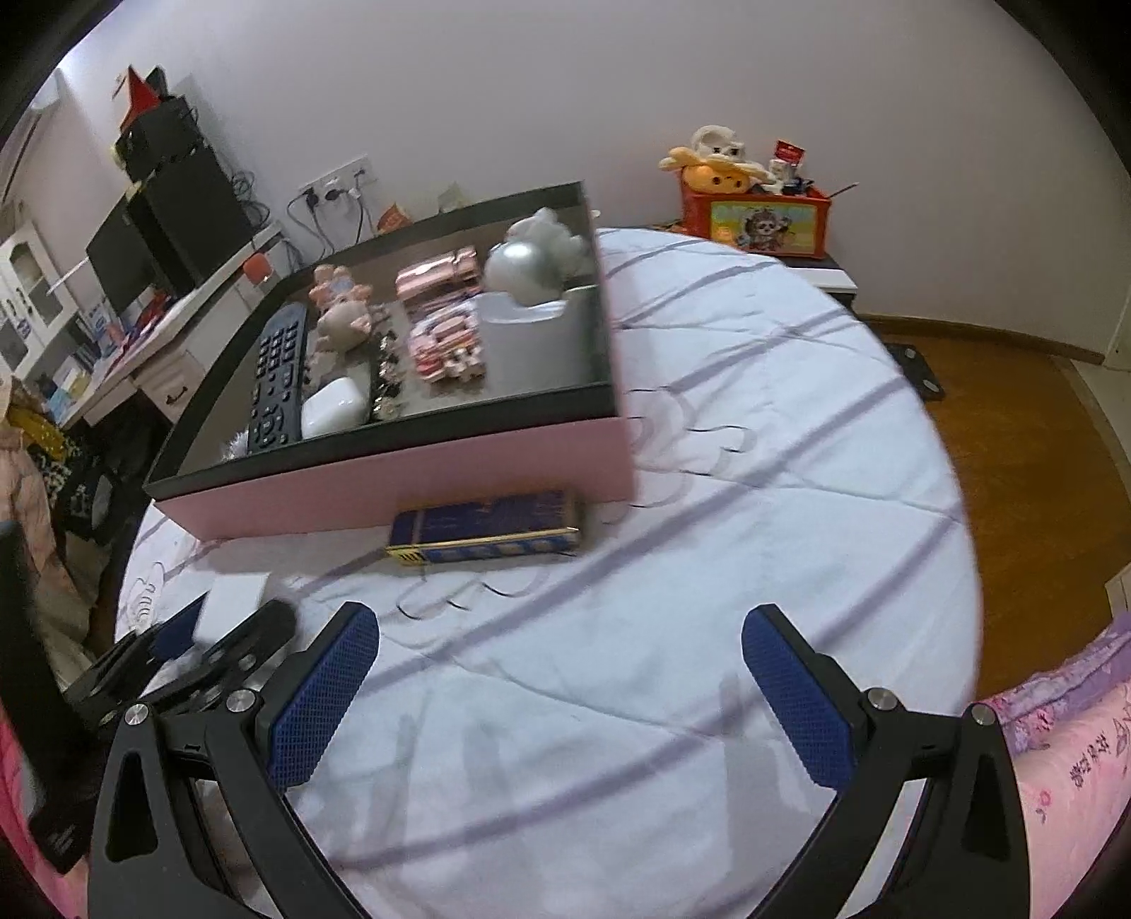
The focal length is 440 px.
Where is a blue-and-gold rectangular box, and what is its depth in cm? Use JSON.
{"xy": [543, 522], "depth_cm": 15.9}
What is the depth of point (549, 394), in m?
0.133
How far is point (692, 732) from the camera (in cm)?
11.6
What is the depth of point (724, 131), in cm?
61.6
